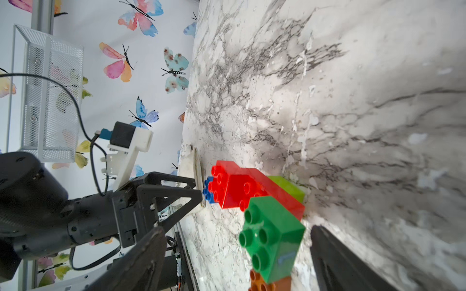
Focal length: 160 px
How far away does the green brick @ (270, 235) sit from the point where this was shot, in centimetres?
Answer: I'd say 8.5cm.
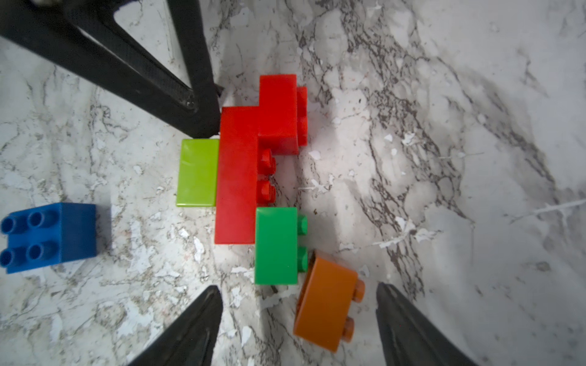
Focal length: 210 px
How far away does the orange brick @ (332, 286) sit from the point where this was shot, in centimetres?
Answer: I'd say 8.8cm.
